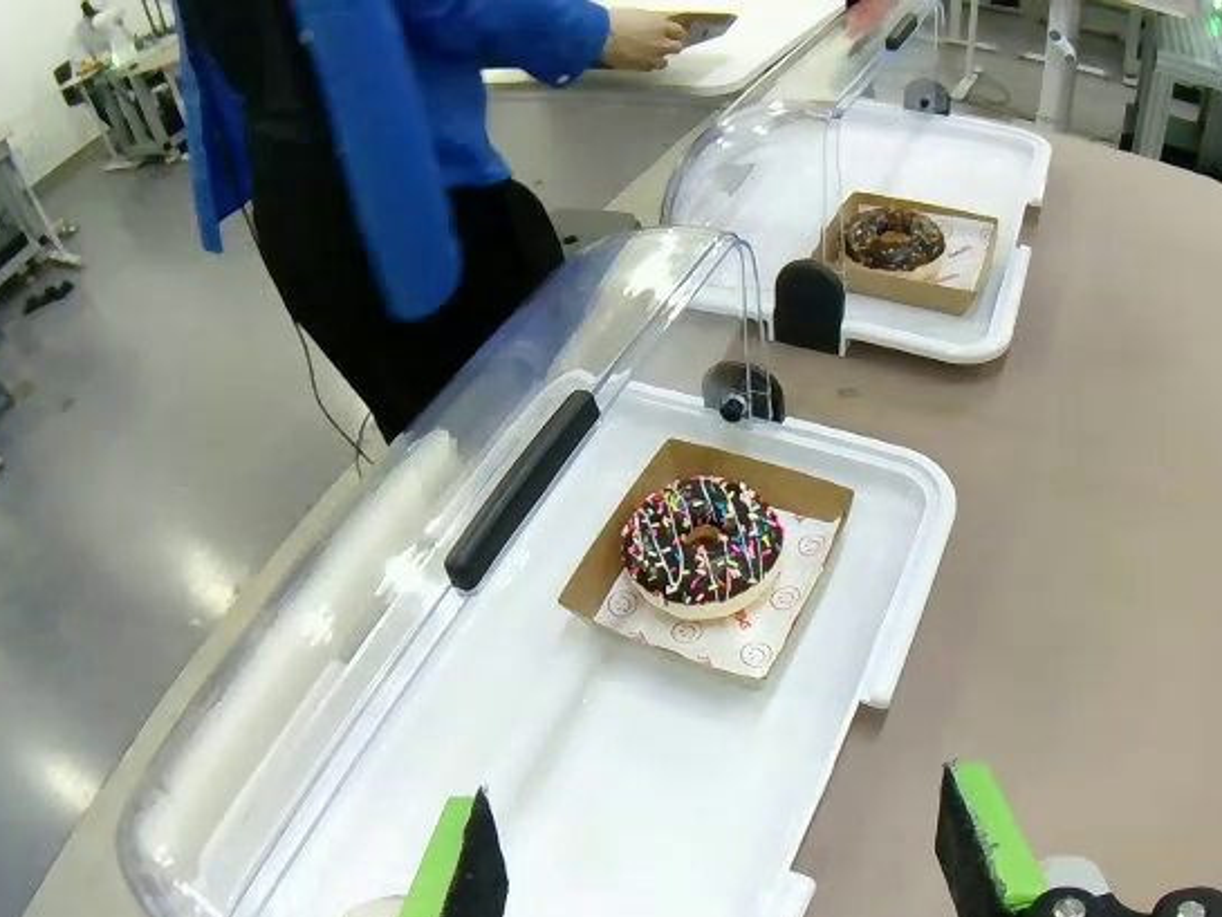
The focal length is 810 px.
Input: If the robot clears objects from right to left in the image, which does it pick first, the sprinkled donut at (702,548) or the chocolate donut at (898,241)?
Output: the chocolate donut
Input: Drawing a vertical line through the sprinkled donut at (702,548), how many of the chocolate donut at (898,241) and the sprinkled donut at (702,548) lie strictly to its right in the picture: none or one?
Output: one
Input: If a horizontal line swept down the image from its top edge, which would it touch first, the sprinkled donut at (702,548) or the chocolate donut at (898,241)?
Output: the chocolate donut
